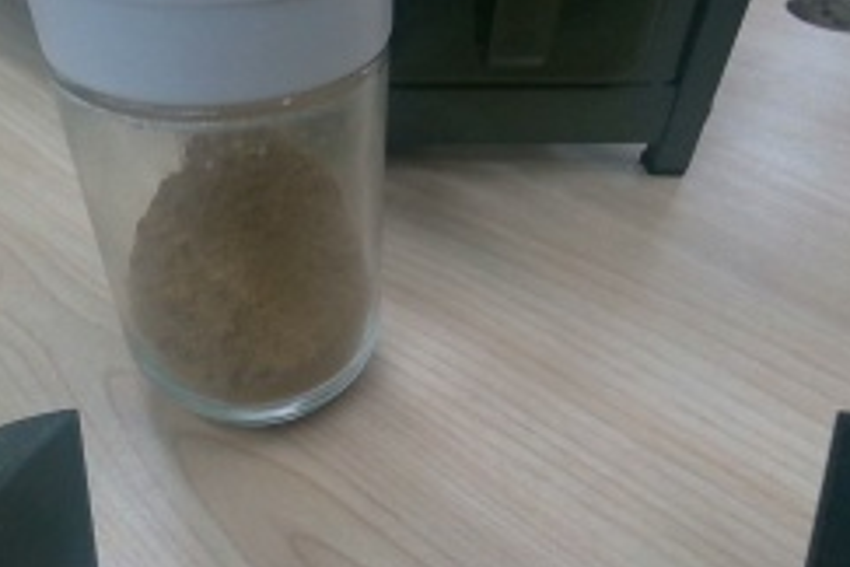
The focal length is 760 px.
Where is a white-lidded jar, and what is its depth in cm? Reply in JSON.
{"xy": [218, 61], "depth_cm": 11.7}
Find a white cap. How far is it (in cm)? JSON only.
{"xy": [162, 33], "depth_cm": 11.3}
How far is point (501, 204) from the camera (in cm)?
25.4
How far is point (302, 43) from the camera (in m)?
0.12
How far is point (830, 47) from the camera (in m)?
0.35
